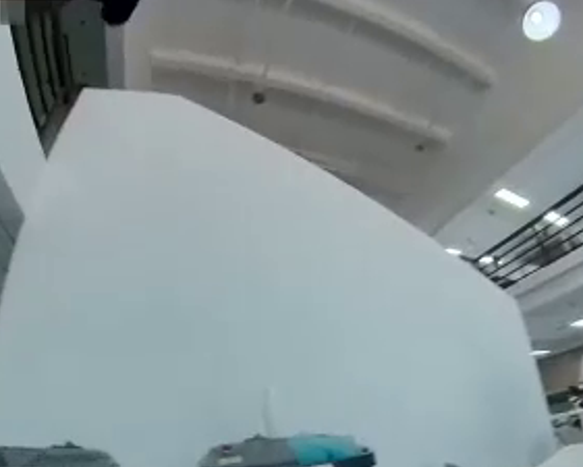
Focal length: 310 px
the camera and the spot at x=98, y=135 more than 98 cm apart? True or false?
true
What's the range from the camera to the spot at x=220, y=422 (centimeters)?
123.5
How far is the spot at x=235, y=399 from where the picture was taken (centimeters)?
131.8
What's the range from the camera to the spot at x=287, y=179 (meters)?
2.371
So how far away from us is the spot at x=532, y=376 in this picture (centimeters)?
212.4
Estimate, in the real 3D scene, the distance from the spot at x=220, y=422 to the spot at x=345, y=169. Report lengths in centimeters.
534.6
